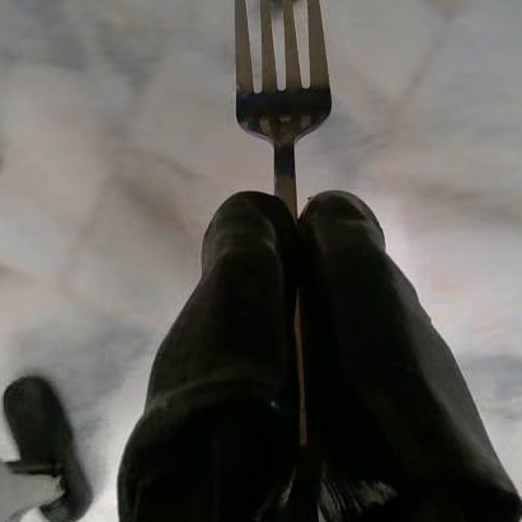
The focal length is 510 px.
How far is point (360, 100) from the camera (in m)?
0.568
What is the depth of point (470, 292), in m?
0.576
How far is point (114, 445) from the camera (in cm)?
61.9
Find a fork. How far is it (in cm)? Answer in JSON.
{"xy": [274, 114], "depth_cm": 11.9}
